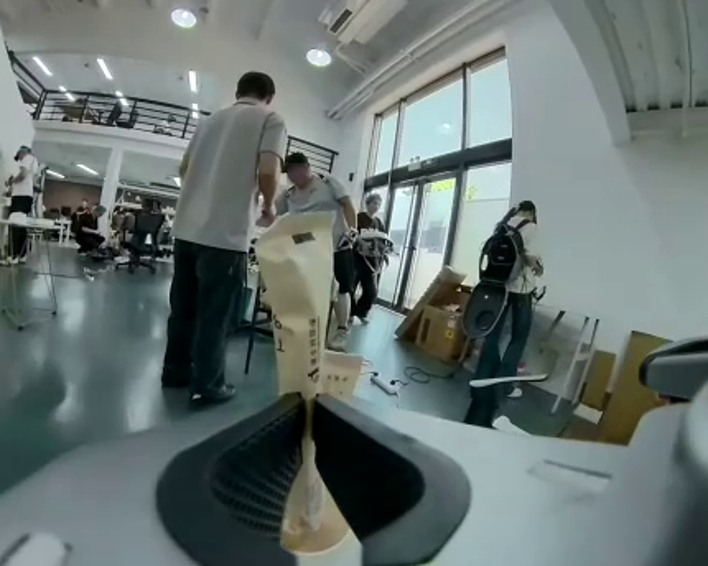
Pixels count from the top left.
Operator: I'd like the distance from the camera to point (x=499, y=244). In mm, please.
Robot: approx. 1912 mm
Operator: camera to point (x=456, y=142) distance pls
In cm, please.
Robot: approx. 371.2 cm
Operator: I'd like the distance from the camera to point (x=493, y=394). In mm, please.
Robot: approx. 306 mm
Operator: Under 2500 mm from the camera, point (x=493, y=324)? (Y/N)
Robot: Y
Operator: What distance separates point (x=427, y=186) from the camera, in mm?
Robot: approx. 4273 mm
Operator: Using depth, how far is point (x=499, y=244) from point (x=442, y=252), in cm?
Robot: approx. 202.5 cm
